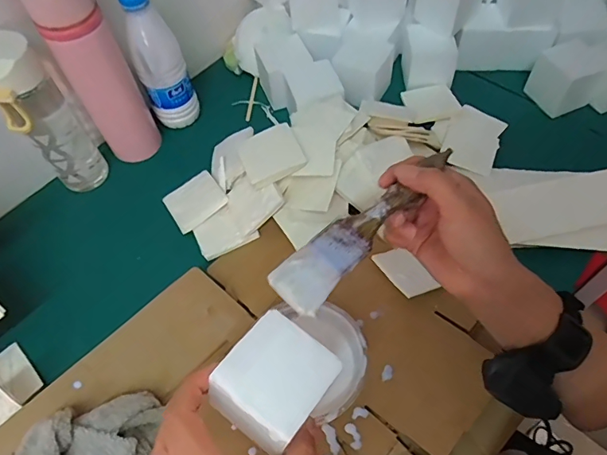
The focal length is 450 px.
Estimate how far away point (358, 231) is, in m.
0.33
